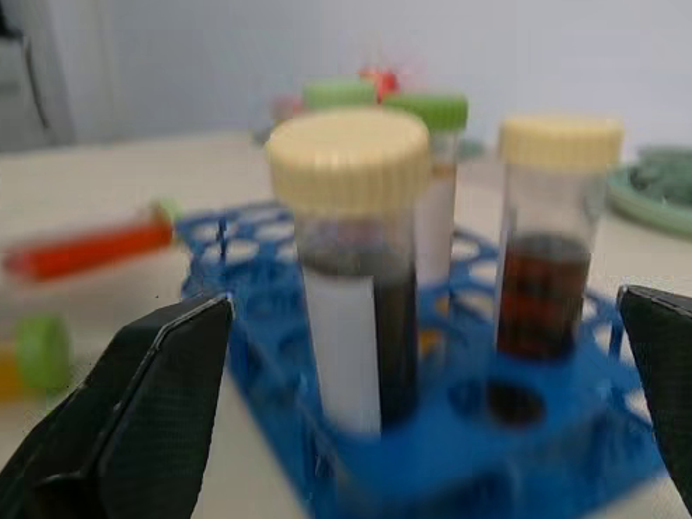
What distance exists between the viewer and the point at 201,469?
0.08 m

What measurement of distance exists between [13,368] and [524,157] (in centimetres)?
22.0

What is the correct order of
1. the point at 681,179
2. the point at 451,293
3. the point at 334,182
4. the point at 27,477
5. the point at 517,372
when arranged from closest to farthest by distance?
the point at 27,477 < the point at 334,182 < the point at 517,372 < the point at 451,293 < the point at 681,179

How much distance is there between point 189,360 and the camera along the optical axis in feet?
0.26

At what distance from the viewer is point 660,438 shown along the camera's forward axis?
83 millimetres

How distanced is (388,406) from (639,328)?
0.255 feet

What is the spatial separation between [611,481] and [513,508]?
40mm

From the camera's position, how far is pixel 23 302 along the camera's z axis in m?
0.32

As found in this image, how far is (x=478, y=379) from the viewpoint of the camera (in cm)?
17.4

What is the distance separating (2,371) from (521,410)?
21.0 cm

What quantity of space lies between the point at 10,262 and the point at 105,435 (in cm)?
33.6

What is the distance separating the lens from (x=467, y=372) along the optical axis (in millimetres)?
178

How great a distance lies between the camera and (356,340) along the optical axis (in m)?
0.14

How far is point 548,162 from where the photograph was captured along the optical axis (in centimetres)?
16.0

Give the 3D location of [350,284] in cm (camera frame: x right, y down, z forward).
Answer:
(0.1, 0.6, 13.7)

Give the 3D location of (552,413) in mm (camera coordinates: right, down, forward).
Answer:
(61, 46, 159)

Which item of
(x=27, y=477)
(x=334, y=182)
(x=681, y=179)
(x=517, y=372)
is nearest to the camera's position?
(x=27, y=477)

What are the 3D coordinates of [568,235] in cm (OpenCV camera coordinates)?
(6.9, -0.7, 16.7)

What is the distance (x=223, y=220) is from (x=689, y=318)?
27.4 cm

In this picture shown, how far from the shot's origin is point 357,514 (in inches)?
6.41

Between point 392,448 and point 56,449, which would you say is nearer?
point 56,449

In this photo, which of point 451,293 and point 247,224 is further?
point 247,224

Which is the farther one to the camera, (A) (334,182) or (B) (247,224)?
(B) (247,224)
